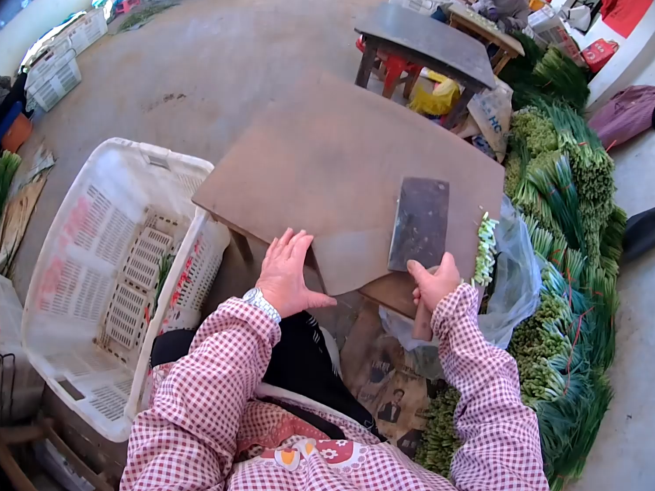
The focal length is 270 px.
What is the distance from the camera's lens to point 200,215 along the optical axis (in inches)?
19.79

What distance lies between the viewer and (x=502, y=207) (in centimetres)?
72.2

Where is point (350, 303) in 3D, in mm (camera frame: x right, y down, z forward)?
(72, 185, 847)

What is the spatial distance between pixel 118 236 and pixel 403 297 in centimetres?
93.9

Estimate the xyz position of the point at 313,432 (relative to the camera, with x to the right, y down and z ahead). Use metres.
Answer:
(-0.021, 0.261, 0.308)

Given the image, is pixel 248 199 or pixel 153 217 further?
pixel 153 217

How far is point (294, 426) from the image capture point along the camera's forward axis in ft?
1.018

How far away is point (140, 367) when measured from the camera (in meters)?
0.391

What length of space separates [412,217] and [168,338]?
0.494 meters

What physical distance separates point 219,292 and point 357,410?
579 mm

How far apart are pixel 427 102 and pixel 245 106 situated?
33.09 inches

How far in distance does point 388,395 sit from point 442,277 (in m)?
0.566

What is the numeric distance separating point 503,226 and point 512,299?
0.753ft

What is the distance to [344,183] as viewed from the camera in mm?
496

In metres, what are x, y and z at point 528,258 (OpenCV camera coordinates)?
(0.558, 0.035, 0.594)

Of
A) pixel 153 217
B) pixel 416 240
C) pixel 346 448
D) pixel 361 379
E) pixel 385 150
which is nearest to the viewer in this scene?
pixel 346 448

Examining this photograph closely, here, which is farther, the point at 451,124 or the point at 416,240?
the point at 451,124

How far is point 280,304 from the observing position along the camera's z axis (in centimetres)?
36.7

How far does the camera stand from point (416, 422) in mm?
721

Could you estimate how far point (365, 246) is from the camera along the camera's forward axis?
0.449m

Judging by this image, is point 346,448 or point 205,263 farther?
point 205,263

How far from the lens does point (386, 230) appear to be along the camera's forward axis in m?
0.474

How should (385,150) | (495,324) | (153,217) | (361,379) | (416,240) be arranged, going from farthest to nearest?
(153,217), (361,379), (495,324), (385,150), (416,240)
